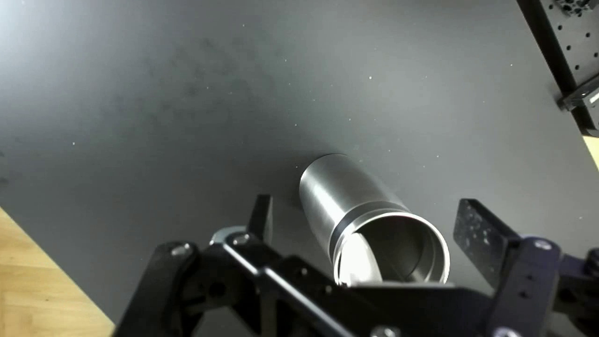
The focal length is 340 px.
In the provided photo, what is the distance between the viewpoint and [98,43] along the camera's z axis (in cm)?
41.2

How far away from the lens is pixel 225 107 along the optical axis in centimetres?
44.0

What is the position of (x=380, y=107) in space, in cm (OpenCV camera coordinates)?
(10.5, -8.3, 45.6)

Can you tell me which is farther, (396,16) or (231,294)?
(396,16)

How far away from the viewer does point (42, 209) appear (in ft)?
1.467

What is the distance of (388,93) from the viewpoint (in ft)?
1.488

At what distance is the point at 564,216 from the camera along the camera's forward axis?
0.513m

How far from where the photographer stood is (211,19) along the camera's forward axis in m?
0.417

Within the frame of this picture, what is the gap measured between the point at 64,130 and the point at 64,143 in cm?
1.7

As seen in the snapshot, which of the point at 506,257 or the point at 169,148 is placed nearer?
the point at 506,257

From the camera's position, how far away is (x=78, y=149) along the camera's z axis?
43.6 centimetres

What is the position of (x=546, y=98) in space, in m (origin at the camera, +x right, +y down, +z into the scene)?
(0.337, -0.098, 0.473)

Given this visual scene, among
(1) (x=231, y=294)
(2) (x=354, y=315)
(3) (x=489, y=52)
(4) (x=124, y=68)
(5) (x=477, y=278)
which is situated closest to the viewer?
(2) (x=354, y=315)

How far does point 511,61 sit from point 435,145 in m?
0.147

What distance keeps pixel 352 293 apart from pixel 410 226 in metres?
0.209

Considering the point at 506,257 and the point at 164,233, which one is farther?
the point at 164,233

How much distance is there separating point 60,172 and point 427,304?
490 mm

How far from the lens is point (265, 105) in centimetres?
44.3

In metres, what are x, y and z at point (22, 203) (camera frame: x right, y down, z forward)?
(-0.360, 0.044, 0.444)

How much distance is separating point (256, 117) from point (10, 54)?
0.972 ft

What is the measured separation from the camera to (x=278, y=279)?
0.292ft

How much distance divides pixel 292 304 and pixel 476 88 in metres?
0.468

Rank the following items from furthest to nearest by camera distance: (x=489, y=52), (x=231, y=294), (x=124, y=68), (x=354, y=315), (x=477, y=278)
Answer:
(x=477, y=278) > (x=489, y=52) > (x=124, y=68) > (x=231, y=294) > (x=354, y=315)
